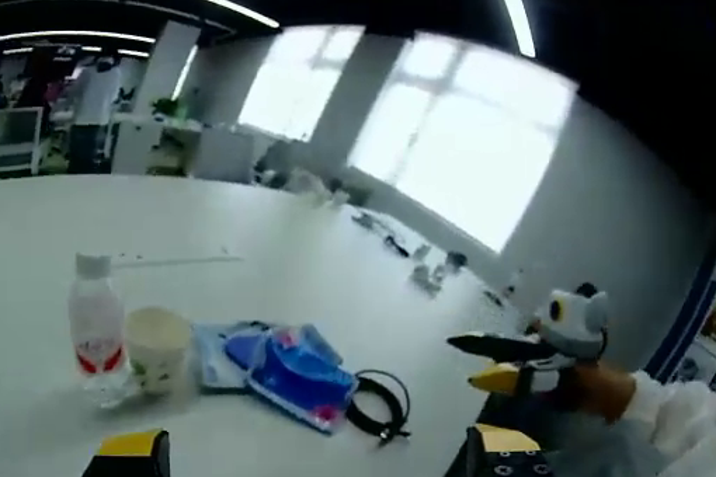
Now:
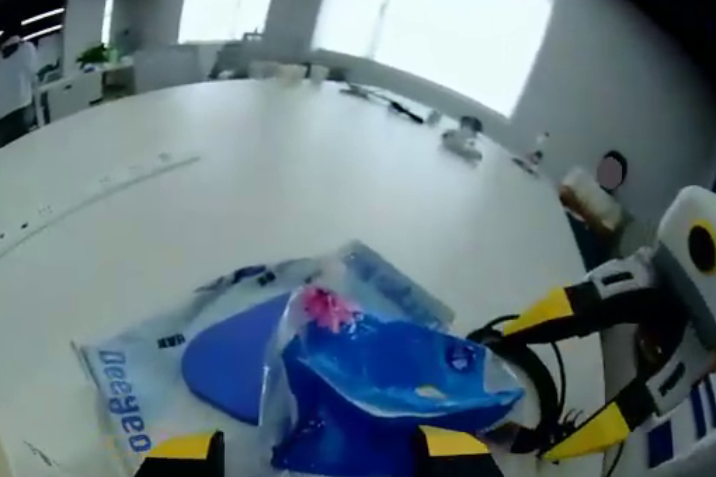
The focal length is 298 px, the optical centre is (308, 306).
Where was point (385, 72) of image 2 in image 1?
[402, 200]
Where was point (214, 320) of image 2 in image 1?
[240, 334]
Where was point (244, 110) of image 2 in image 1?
[276, 226]
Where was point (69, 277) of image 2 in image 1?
[173, 296]
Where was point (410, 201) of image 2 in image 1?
[355, 312]
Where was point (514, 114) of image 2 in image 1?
[502, 251]
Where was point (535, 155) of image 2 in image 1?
[508, 289]
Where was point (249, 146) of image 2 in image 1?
[272, 258]
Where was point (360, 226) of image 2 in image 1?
[317, 318]
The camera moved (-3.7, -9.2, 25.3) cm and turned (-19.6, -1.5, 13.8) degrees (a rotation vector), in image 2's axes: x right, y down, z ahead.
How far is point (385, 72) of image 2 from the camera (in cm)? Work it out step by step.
In image 1: (402, 200)
Lens distortion: too large to triangulate
Estimated depth ≈ 172.3 cm
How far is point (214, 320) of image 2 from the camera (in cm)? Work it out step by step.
In image 1: (240, 334)
Lens distortion: small
With the camera's turn undone = (240, 334) rotated by (19.6, 1.5, -13.8) degrees = (243, 247)
Parallax in y = 247 - 320 = -73 px
Pixels from centre = 247 - 306 = -59 px
Depth = (focal length × move down - pixels from centre × move ahead) / parallax = (298 × (-9.2) - (-59) × 25.3) / (-73) = (-2741.6 - (-1492.7)) / (-73) = -1248.9 / (-73) = 17.1 cm
